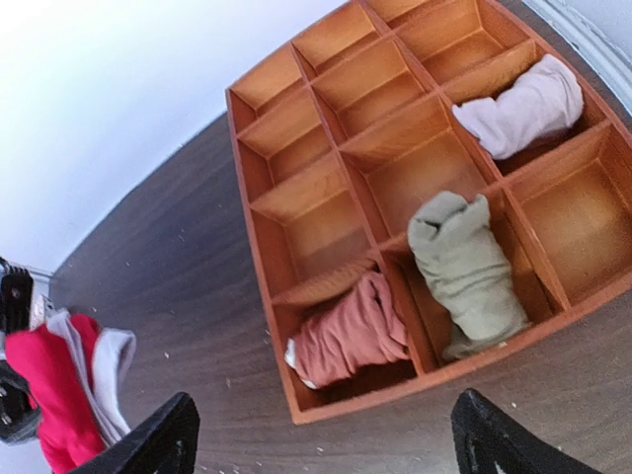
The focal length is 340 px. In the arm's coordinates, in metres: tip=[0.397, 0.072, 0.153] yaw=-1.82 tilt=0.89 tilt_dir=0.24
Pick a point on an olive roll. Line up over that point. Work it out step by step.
Olive roll: pixel (469, 267)
Going straight down, the gripper lands at: (410, 383)
Offset right in the image ≈ 0.037 m
Offset up in the image ≈ 0.063 m
Image right, in the arm's axes = (cos(yaw), sin(yaw)) = (cos(-1.82), sin(-1.82)) = (-0.247, -0.969)
Image up, in the arm's axes = (-sin(yaw), cos(yaw)) = (0.969, -0.247)
Move = offset right × image right + offset up × image up = 0.037 × (-0.247, -0.969) + 0.063 × (0.969, -0.247) = (0.052, -0.051) m
New position = tip + move = (0.397, 0.072) + (0.052, -0.051) = (0.449, 0.021) m
Distance to move = √(0.052² + (-0.051)²) = 0.073 m
Lined up before moving (within 0.02 m)? 0.073 ≥ 0.02, so no
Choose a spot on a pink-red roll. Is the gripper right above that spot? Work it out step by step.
Pink-red roll: pixel (351, 331)
Going straight down, the gripper lands at: (410, 383)
Offset right in the image ≈ -0.038 m
Offset up in the image ≈ 0.033 m
Image right, in the arm's axes = (cos(yaw), sin(yaw)) = (cos(-1.82), sin(-1.82)) = (-0.247, -0.969)
Image up, in the arm's axes = (-sin(yaw), cos(yaw)) = (0.969, -0.247)
Move = offset right × image right + offset up × image up = -0.038 × (-0.247, -0.969) + 0.033 × (0.969, -0.247) = (0.041, 0.029) m
New position = tip + move = (0.397, 0.072) + (0.041, 0.029) = (0.438, 0.101) m
Distance to move = √(0.041² + 0.029²) = 0.050 m
Lined up (within 0.02 m)? 0.050 ≥ 0.02, so no
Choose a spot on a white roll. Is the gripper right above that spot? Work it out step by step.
White roll: pixel (523, 104)
Going straight down, the gripper lands at: (410, 383)
Offset right in the image ≈ 0.095 m
Offset up in the image ≈ 0.152 m
Image right, in the arm's axes = (cos(yaw), sin(yaw)) = (cos(-1.82), sin(-1.82)) = (-0.247, -0.969)
Image up, in the arm's axes = (-sin(yaw), cos(yaw)) = (0.969, -0.247)
Move = offset right × image right + offset up × image up = 0.095 × (-0.247, -0.969) + 0.152 × (0.969, -0.247) = (0.124, -0.130) m
New position = tip + move = (0.397, 0.072) + (0.124, -0.130) = (0.521, -0.058) m
Distance to move = √(0.124² + (-0.130)²) = 0.180 m
Lined up (within 0.02 m)? 0.180 ≥ 0.02, so no
